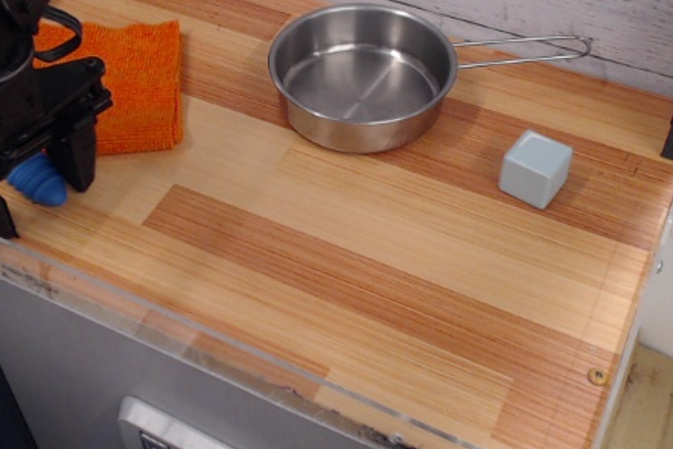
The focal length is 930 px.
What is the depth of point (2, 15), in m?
0.355
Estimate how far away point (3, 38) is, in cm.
36.1
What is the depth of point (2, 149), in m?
0.424
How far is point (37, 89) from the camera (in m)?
0.399
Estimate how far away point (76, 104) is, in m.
0.434
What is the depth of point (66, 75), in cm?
42.9
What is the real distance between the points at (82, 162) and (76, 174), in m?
0.009
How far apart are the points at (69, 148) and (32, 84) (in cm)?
5.3
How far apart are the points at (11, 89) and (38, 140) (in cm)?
4.9
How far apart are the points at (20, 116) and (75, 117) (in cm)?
3.5
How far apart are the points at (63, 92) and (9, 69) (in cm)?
5.4
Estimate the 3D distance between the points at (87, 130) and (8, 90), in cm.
5.7
